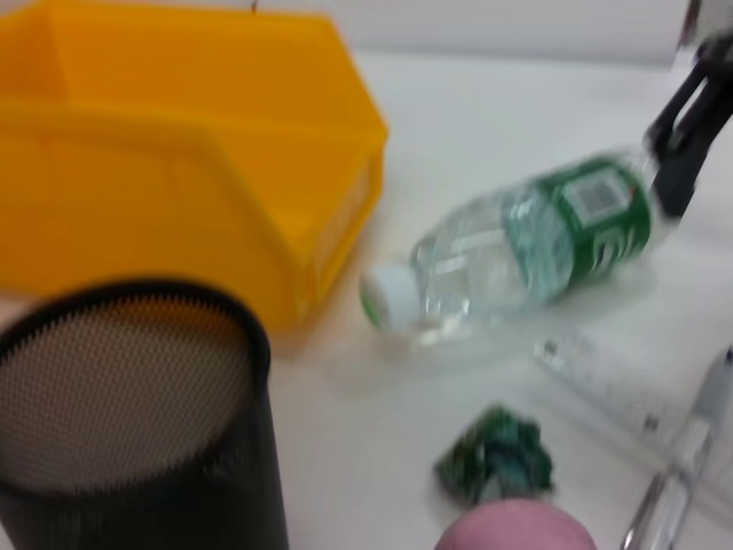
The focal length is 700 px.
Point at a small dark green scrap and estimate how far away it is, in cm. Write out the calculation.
Position in the image: (497, 461)
Edge pixels: (438, 462), (542, 447)
Size in pixels = √((542 − 438)² + (462 − 447)²) = 105 px
Real size ≈ 4.0 cm
Distance from the camera = focal length × real size ÷ size in pixels = 700 × 4.0 ÷ 105 = 26.7 cm
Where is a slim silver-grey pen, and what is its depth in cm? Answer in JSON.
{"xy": [657, 521], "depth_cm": 25.3}
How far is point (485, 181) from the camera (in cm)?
47.4
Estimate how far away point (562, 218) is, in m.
0.340
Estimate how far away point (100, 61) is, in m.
0.419
